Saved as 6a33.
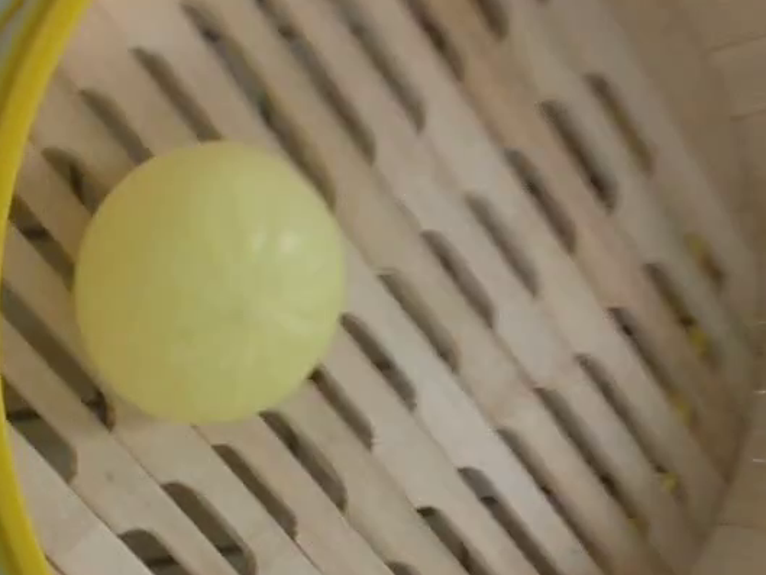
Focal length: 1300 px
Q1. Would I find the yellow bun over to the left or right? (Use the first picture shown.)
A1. Left.

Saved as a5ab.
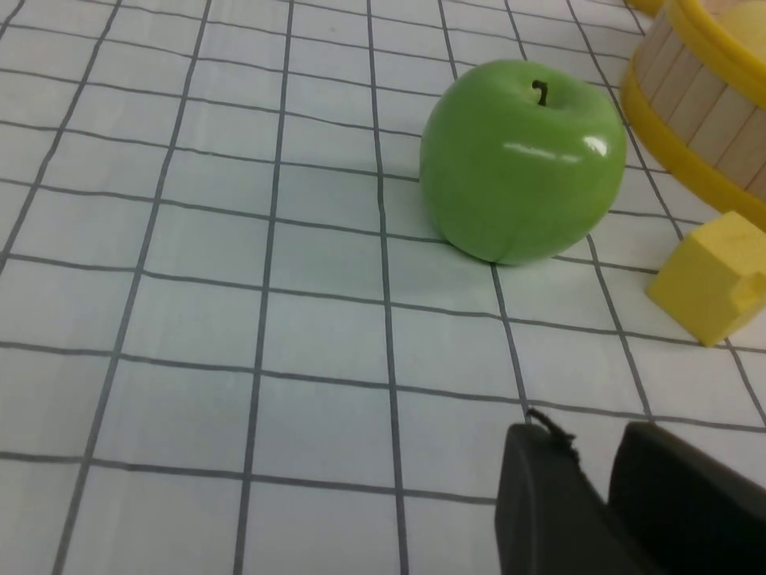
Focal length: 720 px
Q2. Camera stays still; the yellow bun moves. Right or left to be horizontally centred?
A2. Left.

